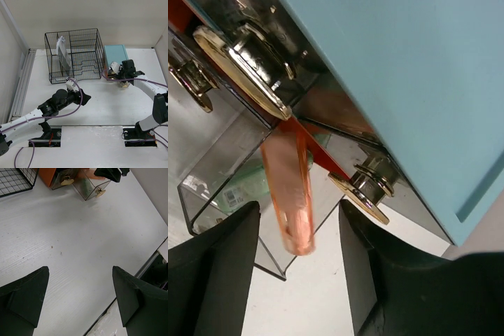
Work out how far the gripper fingertips are from the teal box at 419,84.
Around 9 centimeters.

